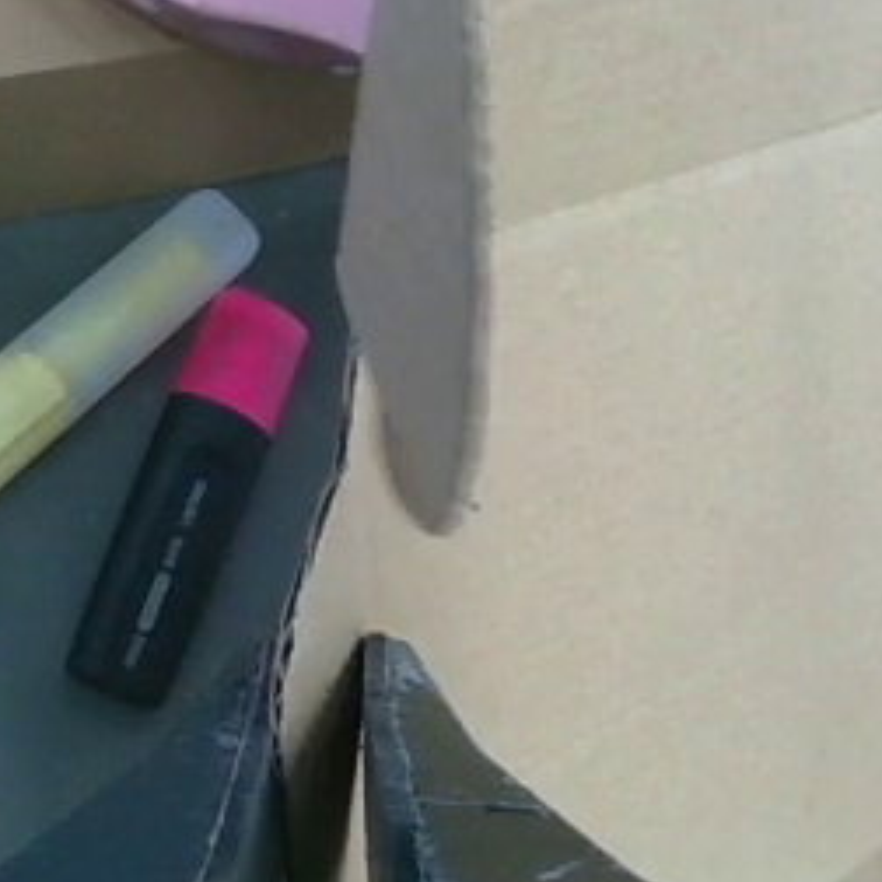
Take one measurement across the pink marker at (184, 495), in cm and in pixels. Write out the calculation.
Physical span ≈ 2.7 cm
Opposite edges: (136, 476), (240, 518)
Span in pixels = √((240 - 136)² + (518 - 476)²) = 112 px
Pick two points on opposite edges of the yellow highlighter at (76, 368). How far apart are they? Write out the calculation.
Physical span ≈ 2.2 cm
Opposite edges: (36, 323), (99, 394)
Span in pixels = √((99 - 36)² + (394 - 323)²) = 95 px
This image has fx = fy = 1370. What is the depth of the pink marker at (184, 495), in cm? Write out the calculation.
Distance = focal length × physical span / span in pixels = 1370 × 2.7 / 112 = 33.0 cm
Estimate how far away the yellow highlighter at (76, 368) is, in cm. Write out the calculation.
Distance = focal length × physical span / span in pixels = 1370 × 2.2 / 95 = 31.7 cm
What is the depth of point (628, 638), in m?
0.200
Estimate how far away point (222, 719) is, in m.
0.119
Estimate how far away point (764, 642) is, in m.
0.227
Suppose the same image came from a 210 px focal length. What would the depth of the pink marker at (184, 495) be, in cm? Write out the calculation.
Distance = focal length × physical span / span in pixels = 210 × 2.7 / 112 = 5.1 cm
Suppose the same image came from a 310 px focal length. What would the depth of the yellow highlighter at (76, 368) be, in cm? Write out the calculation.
Distance = focal length × physical span / span in pixels = 310 × 2.2 / 95 = 7.2 cm
